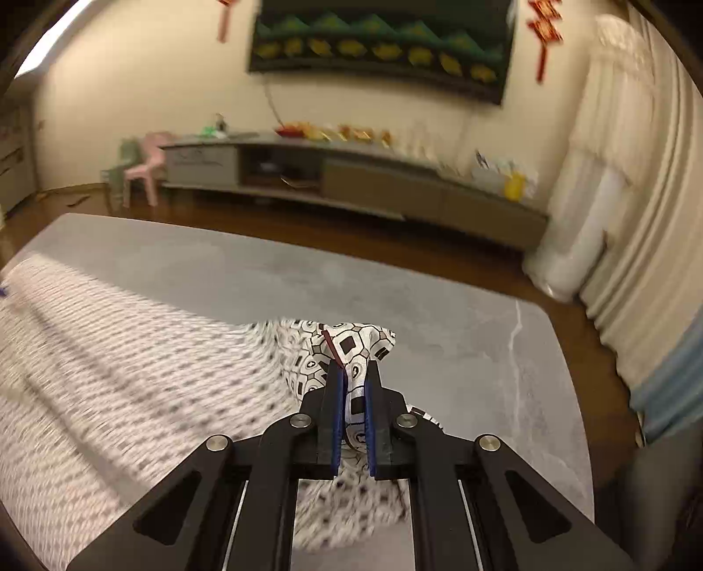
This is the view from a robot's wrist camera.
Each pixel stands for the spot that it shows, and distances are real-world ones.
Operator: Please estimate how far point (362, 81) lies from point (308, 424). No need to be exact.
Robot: 189 cm.
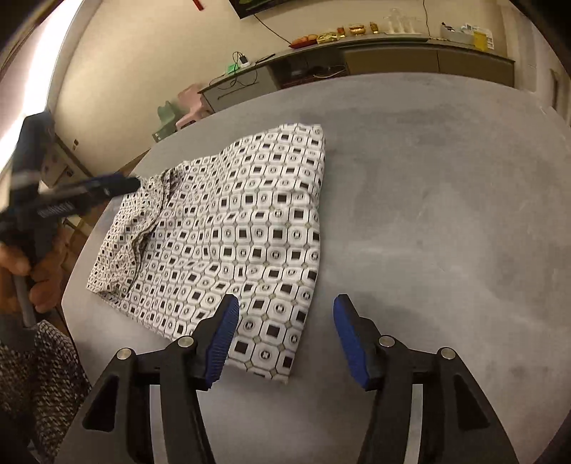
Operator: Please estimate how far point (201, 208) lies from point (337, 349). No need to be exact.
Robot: 18 cm.
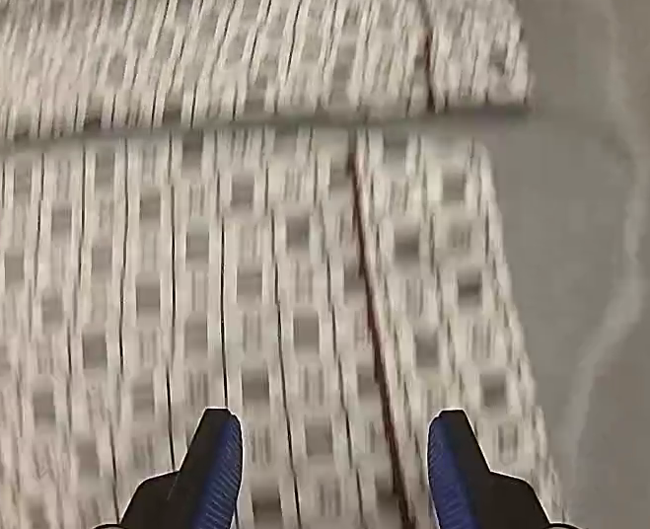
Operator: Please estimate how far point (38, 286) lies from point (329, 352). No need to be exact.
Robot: 8 cm.
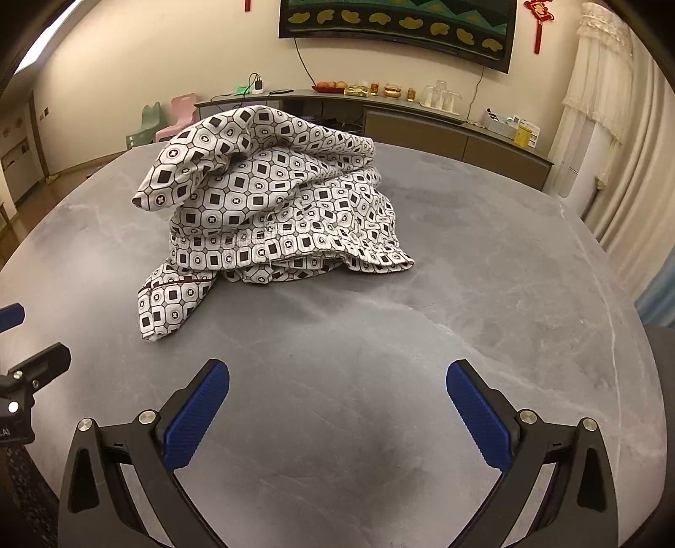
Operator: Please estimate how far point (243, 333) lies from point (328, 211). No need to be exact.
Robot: 11 cm.
